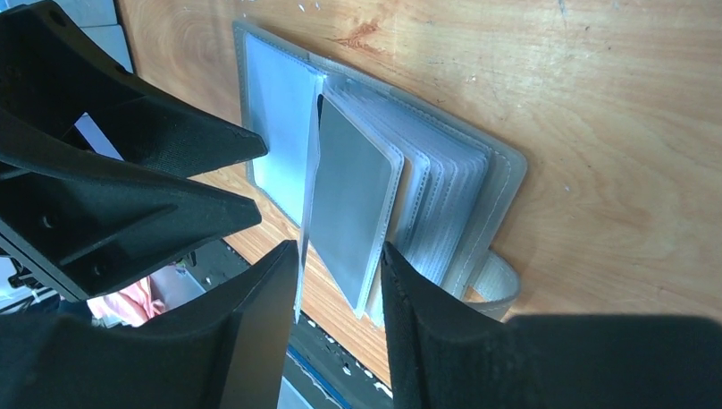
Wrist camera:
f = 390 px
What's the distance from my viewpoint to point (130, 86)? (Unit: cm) 18.6
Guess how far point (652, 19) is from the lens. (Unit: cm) 8.8
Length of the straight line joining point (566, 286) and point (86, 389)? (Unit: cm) 13.3
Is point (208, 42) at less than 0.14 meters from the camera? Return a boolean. false
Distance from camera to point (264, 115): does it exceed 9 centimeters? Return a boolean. true
